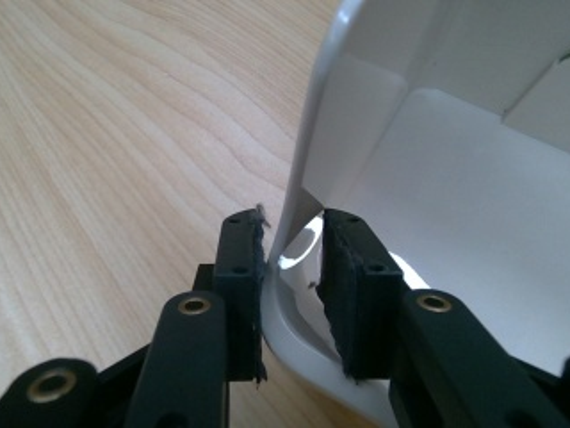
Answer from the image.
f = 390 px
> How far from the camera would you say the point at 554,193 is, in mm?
About 175 mm from the camera.
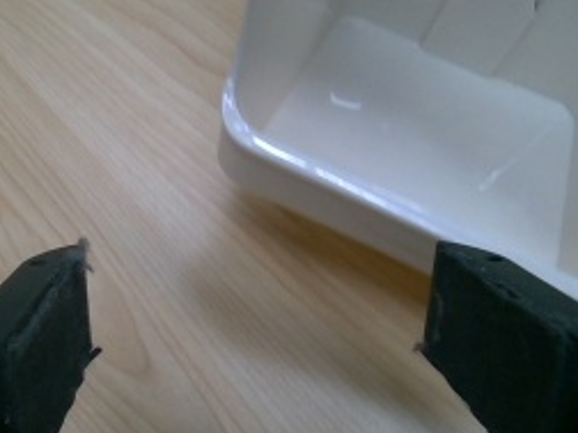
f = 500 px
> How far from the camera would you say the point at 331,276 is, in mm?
About 185 mm from the camera.
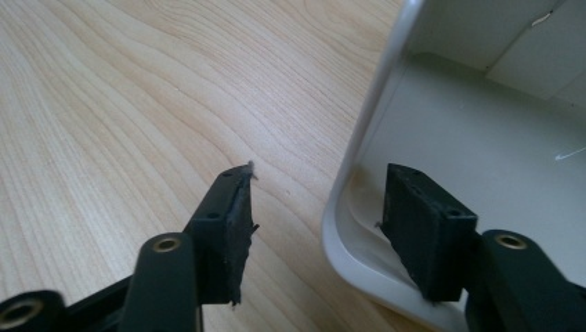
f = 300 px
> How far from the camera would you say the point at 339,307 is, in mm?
About 126 mm from the camera.
